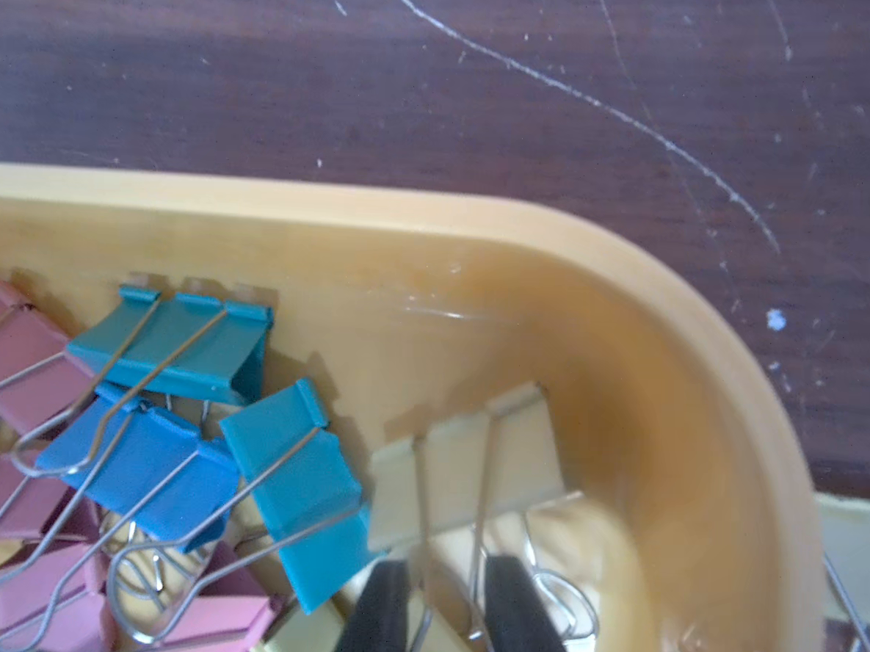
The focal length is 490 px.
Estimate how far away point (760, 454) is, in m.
0.068
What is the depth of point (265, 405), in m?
0.138
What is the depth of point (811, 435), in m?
0.126
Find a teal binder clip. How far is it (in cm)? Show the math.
Location: (199, 342)
Endpoints: (160, 392), (177, 293)
Span in the image = sqrt((177 - 160)**2 + (392 - 293)**2) = 100 px
Actual span ~ 2.9 cm
Depth = focal length * actual span / span in the image = 490 * 2.9 / 100 = 14.2 cm
